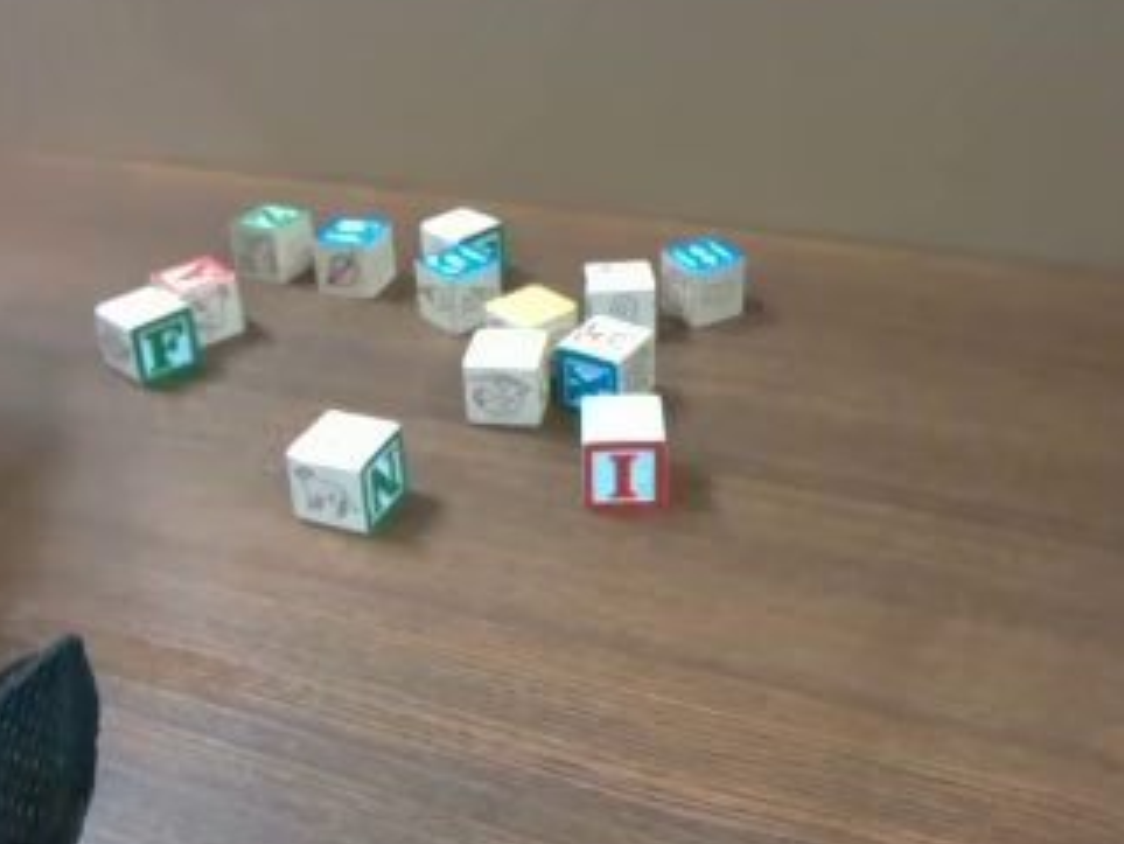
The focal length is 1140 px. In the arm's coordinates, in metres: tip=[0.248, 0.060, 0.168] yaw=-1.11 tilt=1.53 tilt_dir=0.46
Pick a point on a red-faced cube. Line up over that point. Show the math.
Red-faced cube: pixel (621, 439)
Going straight down, the gripper lands: below the picture
Error right in the picture ≈ -0.009 m
Error up in the picture ≈ 0.268 m
Picture right, in the arm's axes = (cos(yaw), sin(yaw)) = (cos(-1.11), sin(-1.11)) = (0.445, -0.896)
Picture up, in the arm's axes = (-sin(yaw), cos(yaw)) = (0.896, 0.445)
Move = error right × picture right + error up × picture up = -0.009 × (0.445, -0.896) + 0.268 × (0.896, 0.445) = (0.236, 0.127) m
Goal = tip + move = (0.248, 0.060) + (0.236, 0.127) = (0.484, 0.187) m
Distance to move = √(0.236² + 0.127²) = 0.268 m
Lined up already (within 0.02 m)? 0.268 ≥ 0.02, so no
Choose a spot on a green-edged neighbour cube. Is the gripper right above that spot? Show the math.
Green-edged neighbour cube: pixel (145, 320)
Going straight down, the gripper lands: below the picture
Error right in the picture ≈ -0.216 m
Error up in the picture ≈ 0.362 m
Picture right, in the arm's axes = (cos(yaw), sin(yaw)) = (cos(-1.11), sin(-1.11)) = (0.445, -0.896)
Picture up, in the arm's axes = (-sin(yaw), cos(yaw)) = (0.896, 0.445)
Move = error right × picture right + error up × picture up = -0.216 × (0.445, -0.896) + 0.362 × (0.896, 0.445) = (0.228, 0.355) m
Goal = tip + move = (0.248, 0.060) + (0.228, 0.355) = (0.476, 0.415) m
Distance to move = √(0.228² + 0.355²) = 0.422 m
Lined up (within 0.02 m)? 0.422 ≥ 0.02, so no
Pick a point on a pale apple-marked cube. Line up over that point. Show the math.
Pale apple-marked cube: pixel (705, 264)
Going straight down, the gripper lands: below the picture
Error right in the picture ≈ 0.028 m
Error up in the picture ≈ 0.414 m
Picture right, in the arm's axes = (cos(yaw), sin(yaw)) = (cos(-1.11), sin(-1.11)) = (0.445, -0.896)
Picture up, in the arm's axes = (-sin(yaw), cos(yaw)) = (0.896, 0.445)
Move = error right × picture right + error up × picture up = 0.028 × (0.445, -0.896) + 0.414 × (0.896, 0.445) = (0.383, 0.159) m
Goal = tip + move = (0.248, 0.060) + (0.383, 0.159) = (0.631, 0.219) m
Distance to move = √(0.383² + 0.159²) = 0.415 m
Lined up already (within 0.02 m)? 0.415 ≥ 0.02, so no
